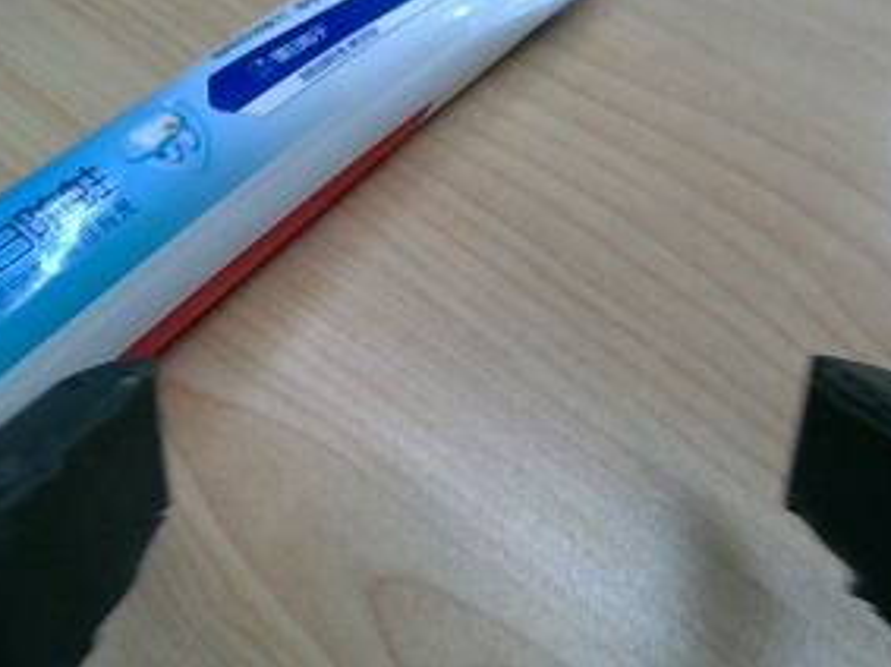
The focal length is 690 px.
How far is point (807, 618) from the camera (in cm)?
10.6
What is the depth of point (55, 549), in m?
0.064
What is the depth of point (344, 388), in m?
0.131
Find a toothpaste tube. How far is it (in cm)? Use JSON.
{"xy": [61, 284], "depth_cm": 10.9}
